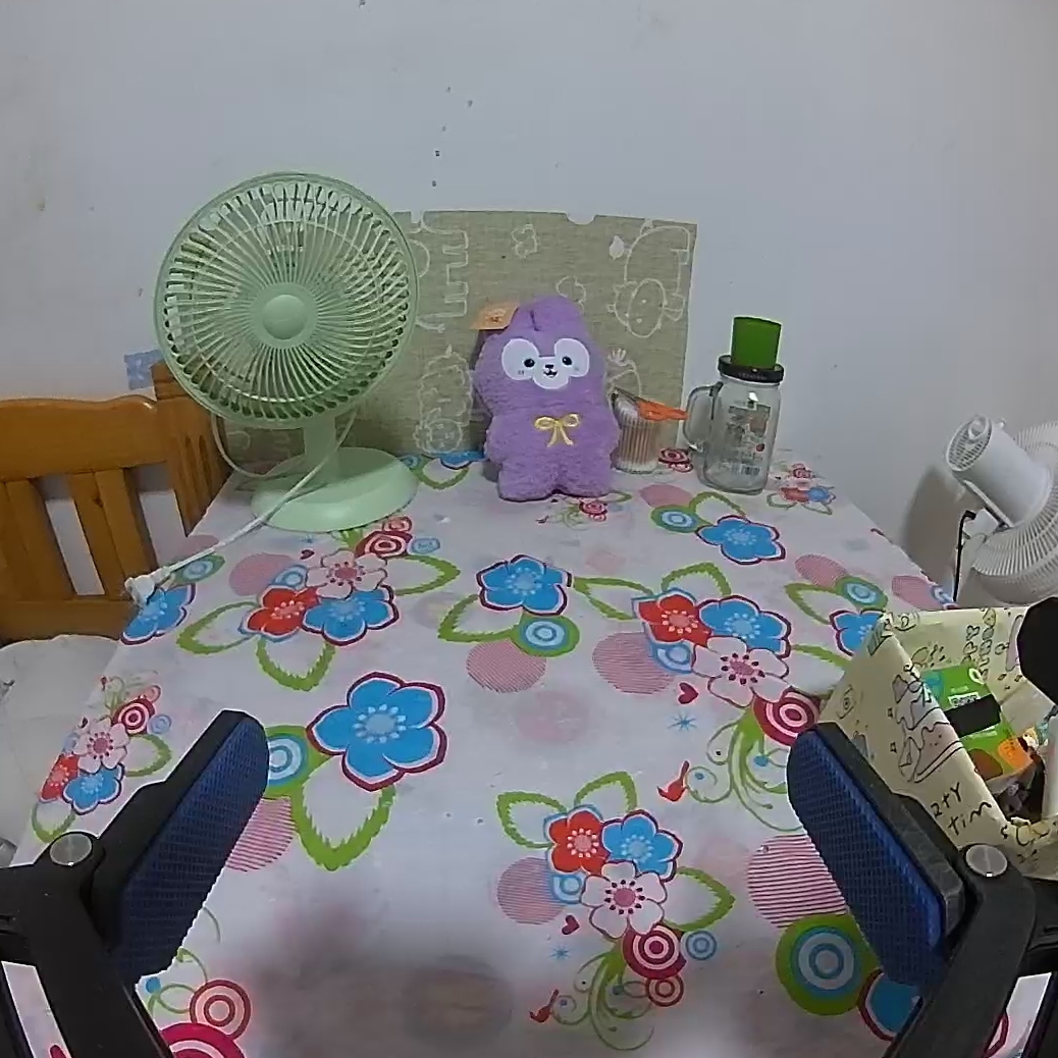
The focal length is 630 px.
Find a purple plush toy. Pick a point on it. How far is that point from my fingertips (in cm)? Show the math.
Where the fingertips would meet: pixel (523, 701), depth: about 13.1 cm
Purple plush toy: pixel (546, 413), depth: about 60.6 cm
Forward = object depth - fingertip depth = 60.6 - 13.1 = 47.5 cm
Right of the fingertips: about 2.2 cm
Down from the fingertips: about -15.7 cm
Total distance = sqrt(forward^2 + right^2 + down^2) = sqrt(47.5^2 + 2.2^2 + (-15.7)^2) = 50.1 cm
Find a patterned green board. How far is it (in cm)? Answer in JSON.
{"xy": [621, 275], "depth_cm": 66.7}
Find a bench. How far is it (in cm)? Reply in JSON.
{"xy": [519, 805], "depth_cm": 31.1}
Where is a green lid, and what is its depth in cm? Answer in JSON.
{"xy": [756, 342], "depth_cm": 58.7}
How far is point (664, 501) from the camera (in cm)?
62.9
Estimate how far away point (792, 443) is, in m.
0.80
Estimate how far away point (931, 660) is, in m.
0.30
